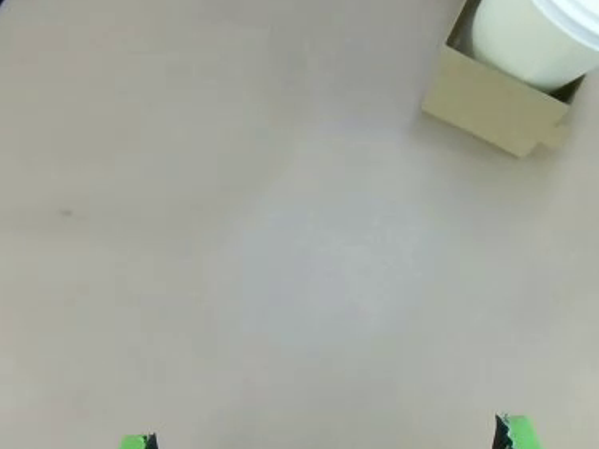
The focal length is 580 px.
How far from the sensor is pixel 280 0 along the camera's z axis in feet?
1.423

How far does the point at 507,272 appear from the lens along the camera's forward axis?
0.379m

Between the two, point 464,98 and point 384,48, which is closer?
point 464,98

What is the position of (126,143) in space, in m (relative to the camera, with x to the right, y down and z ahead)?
(-0.126, -0.061, 0.411)

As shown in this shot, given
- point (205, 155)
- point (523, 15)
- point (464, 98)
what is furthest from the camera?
point (205, 155)

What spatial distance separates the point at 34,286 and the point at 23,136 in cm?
12.0

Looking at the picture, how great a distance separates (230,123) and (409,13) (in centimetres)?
16.3

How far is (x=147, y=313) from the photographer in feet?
1.254

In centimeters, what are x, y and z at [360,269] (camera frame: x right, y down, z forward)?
(4.0, 3.0, 38.4)

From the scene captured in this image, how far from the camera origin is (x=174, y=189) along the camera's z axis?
15.81 inches

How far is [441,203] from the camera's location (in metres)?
0.392

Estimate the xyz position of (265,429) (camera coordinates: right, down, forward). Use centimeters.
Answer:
(-2.3, 13.3, 36.2)

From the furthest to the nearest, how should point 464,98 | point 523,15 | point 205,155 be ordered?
point 205,155
point 464,98
point 523,15

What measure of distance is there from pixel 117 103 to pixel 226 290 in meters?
0.166

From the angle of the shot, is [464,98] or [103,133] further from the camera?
[103,133]

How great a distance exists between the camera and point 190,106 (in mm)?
416

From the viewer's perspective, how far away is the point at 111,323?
382 mm

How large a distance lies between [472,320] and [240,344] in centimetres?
15.6

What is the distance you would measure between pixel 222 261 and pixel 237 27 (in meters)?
0.181

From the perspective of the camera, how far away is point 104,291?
38.7 centimetres

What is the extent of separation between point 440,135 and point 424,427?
203 mm

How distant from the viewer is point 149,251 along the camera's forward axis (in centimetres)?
39.2

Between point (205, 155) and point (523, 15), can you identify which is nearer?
point (523, 15)
